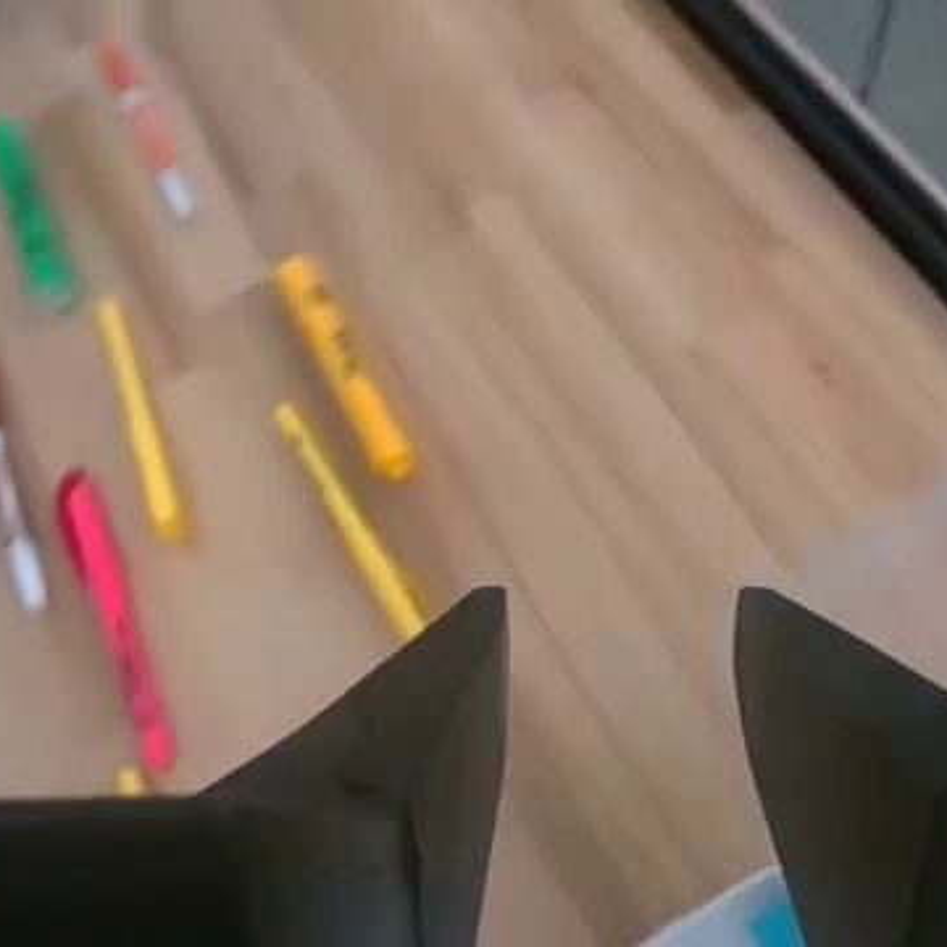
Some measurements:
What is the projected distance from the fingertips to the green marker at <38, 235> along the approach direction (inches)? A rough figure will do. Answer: 13 in
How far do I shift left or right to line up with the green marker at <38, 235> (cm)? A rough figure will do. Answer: 27 cm to the left
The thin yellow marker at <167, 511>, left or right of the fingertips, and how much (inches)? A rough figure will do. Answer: 7 in to the left
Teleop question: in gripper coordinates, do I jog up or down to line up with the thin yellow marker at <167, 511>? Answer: down
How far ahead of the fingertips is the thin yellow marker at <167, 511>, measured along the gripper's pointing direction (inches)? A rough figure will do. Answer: 9 in
